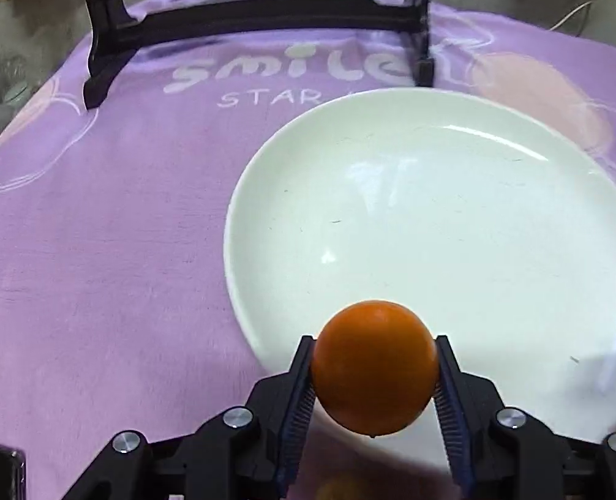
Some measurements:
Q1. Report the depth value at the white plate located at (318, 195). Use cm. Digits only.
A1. 23

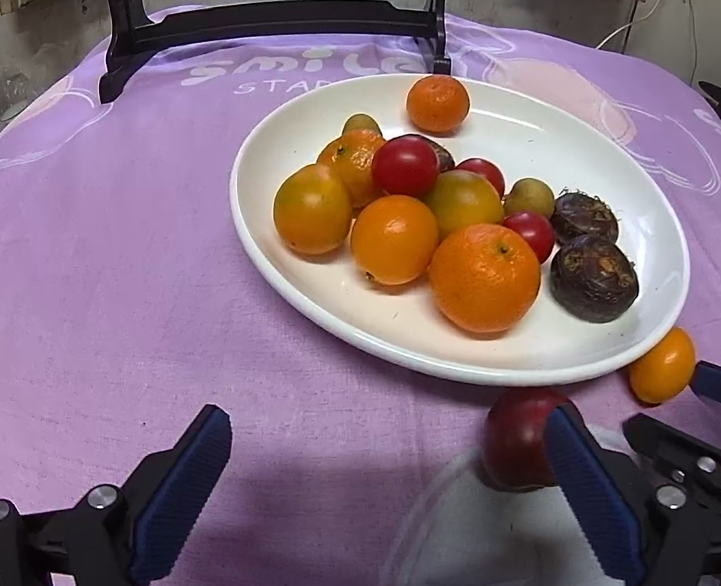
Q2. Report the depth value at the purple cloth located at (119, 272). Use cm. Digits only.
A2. 20

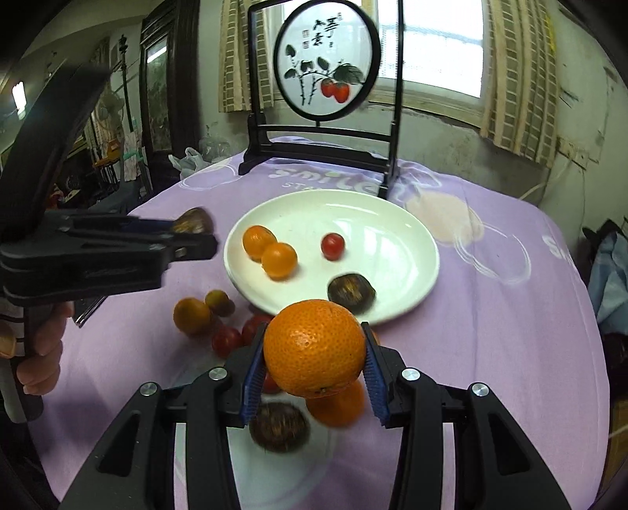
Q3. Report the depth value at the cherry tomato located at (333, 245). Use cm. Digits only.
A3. 28

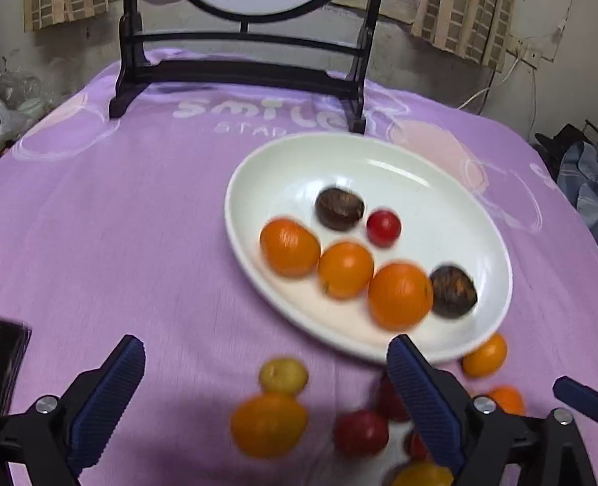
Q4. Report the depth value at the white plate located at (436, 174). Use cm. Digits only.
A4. 33

